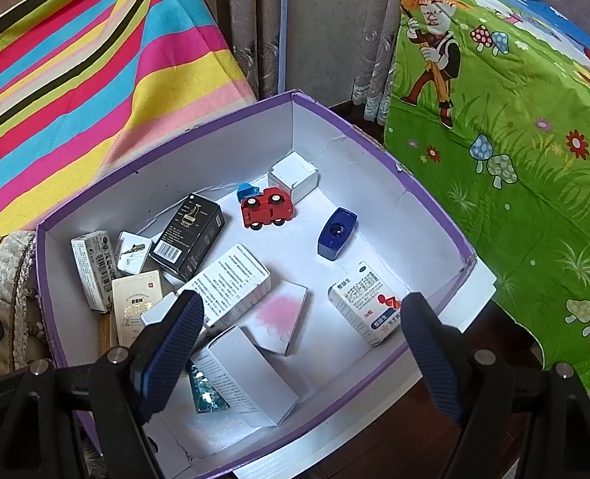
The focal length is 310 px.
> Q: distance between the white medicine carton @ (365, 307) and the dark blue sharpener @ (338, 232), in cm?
8.8 centimeters
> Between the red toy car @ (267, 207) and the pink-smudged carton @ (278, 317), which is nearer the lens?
the pink-smudged carton
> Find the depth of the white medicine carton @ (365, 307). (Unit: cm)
25.8 centimeters
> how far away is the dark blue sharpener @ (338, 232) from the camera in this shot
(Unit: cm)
31.1 centimeters
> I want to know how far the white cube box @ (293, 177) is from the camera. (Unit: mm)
326 millimeters
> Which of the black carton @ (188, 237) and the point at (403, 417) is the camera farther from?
the point at (403, 417)
